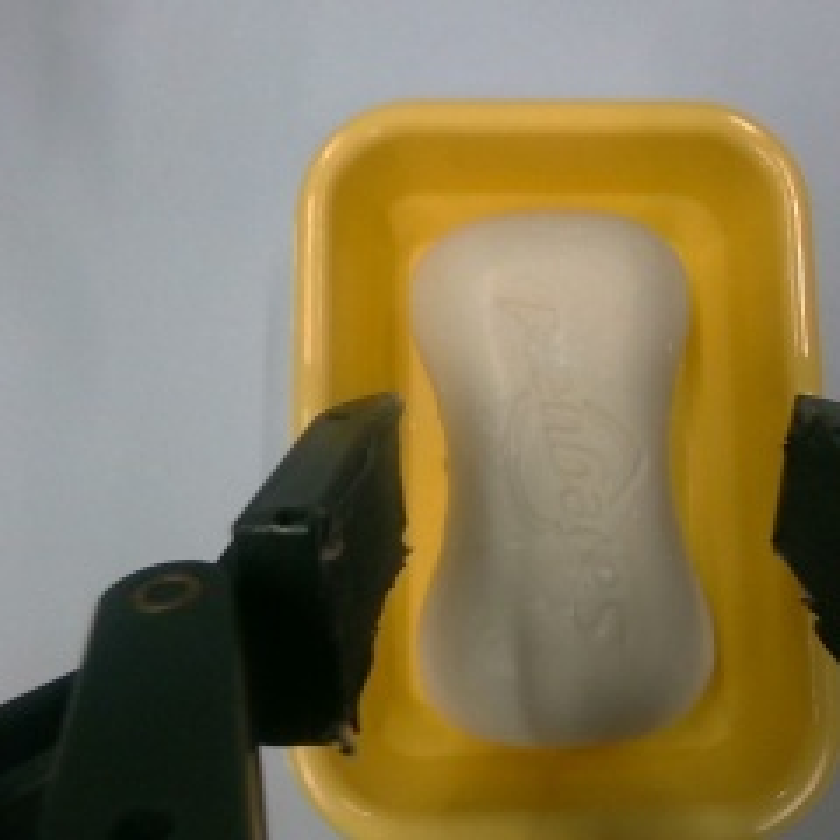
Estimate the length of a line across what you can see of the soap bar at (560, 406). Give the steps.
Physical size ≈ 8.8 cm
Opposite edges: (556, 211), (567, 743)
Size in pixels = √((567 - 556)² + (743 - 211)²) = 532 px
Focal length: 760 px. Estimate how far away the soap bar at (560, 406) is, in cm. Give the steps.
Depth = focal length × physical size / size in pixels = 760 × 8.8 / 532 = 12.6 cm
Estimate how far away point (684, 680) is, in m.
0.123
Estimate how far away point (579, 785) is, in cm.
12.6
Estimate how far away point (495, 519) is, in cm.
12.2
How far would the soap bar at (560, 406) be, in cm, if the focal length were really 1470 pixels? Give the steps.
Depth = focal length × physical size / size in pixels = 1470 × 8.8 / 532 = 24.3 cm
